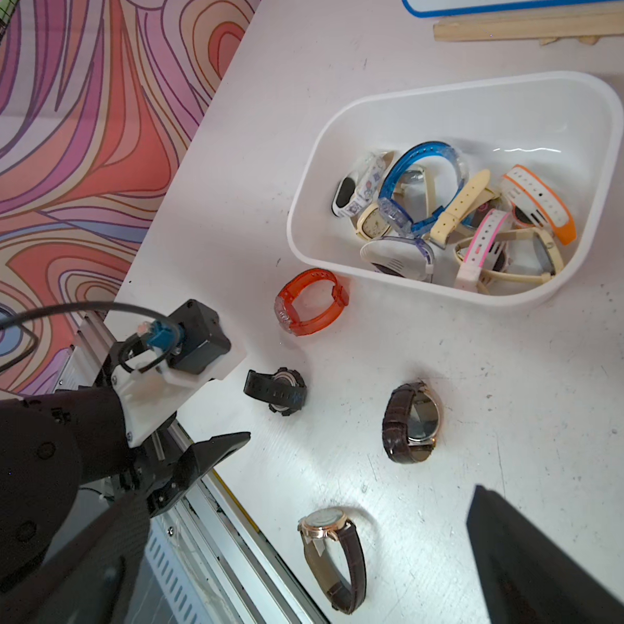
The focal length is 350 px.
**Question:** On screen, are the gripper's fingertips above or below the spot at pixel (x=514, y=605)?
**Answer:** Above.

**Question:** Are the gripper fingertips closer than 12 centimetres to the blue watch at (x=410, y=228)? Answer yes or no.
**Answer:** No.

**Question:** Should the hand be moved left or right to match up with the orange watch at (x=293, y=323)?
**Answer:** Left.

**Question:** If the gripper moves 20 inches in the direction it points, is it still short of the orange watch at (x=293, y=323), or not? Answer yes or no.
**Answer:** No.

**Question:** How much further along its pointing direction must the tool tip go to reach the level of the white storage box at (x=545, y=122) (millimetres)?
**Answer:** 251 millimetres.

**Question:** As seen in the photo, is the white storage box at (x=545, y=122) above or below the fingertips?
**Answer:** Above.

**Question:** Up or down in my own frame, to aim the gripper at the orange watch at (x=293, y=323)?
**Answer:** Down.

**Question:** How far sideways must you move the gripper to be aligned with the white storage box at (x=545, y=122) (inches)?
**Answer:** 7.2 inches to the right.

